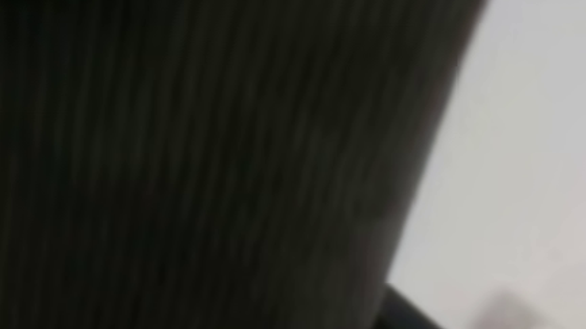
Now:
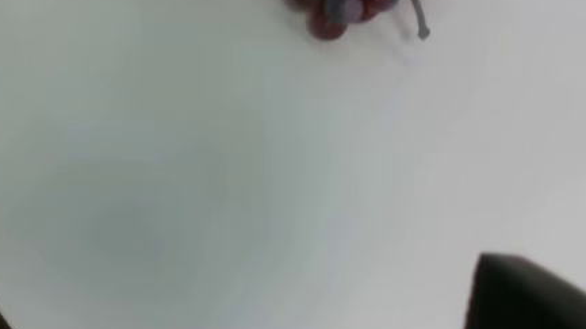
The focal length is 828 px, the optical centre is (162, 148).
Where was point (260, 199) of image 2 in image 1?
out of view
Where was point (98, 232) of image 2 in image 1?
out of view
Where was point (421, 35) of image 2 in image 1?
out of view
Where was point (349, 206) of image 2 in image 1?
out of view
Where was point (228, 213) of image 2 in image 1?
out of view
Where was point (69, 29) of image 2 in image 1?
out of view
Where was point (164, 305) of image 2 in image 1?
out of view
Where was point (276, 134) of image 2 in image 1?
out of view
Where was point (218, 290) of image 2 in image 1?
out of view
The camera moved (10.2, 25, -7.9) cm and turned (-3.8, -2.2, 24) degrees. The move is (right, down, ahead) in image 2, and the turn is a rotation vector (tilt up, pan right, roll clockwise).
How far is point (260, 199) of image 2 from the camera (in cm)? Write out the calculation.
Match in image 1: out of view, so can't triangulate
Depth ≈ 36.7 cm
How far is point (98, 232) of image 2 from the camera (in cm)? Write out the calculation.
Match in image 1: out of view, so can't triangulate
Depth ≈ 36.6 cm
